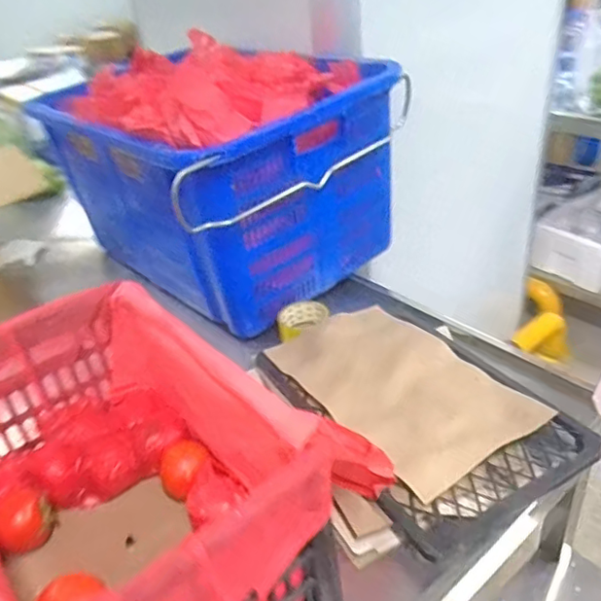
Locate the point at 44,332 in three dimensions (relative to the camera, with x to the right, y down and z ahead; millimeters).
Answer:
(-318, 39, 712)

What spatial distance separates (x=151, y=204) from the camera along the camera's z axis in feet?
3.300

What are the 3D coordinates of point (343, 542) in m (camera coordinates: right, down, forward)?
(0.049, 0.274, 0.653)

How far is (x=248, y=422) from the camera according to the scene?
0.557 meters

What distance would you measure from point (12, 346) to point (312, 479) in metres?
0.428

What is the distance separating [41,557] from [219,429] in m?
0.260

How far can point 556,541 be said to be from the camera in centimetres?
95.7

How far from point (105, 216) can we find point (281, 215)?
52.9 centimetres

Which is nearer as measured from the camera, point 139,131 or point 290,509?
point 290,509

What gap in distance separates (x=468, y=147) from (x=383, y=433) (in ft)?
4.287

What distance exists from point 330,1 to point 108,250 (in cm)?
74.4

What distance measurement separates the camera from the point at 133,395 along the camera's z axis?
0.814 meters

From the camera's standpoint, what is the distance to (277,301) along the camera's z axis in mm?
1014

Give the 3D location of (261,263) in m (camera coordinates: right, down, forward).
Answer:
(-0.065, -0.061, 0.942)

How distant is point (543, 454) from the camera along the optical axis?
717 mm

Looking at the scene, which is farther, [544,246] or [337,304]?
[544,246]

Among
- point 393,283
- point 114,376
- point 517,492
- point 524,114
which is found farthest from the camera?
point 393,283

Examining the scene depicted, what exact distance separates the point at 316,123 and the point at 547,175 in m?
2.040

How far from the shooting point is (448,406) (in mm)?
789

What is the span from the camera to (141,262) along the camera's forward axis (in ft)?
3.977

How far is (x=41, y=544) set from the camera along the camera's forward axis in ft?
2.204

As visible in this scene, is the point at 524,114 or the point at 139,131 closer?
the point at 139,131

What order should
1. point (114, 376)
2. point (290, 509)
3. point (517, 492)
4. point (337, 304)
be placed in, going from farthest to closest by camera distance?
point (337, 304) > point (114, 376) > point (517, 492) > point (290, 509)
